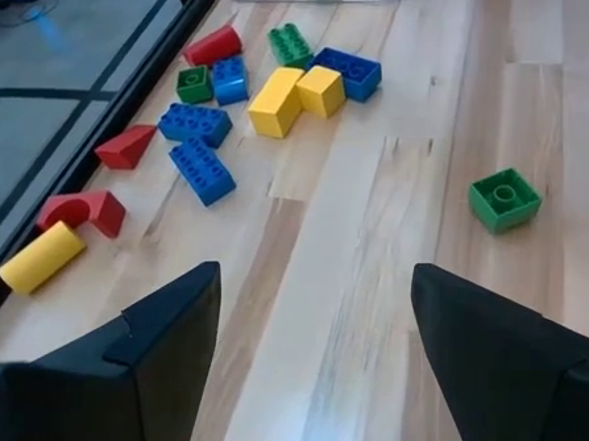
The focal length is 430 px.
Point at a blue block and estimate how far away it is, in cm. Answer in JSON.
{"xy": [204, 173], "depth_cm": 35.6}
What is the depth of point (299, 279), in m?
0.299
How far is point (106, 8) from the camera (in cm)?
264.0
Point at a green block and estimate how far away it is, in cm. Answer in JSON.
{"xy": [506, 200], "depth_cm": 27.2}
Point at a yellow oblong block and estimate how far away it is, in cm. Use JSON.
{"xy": [46, 254], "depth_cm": 33.9}
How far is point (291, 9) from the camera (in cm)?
50.8
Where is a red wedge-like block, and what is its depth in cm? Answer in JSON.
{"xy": [120, 153], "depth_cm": 39.4}
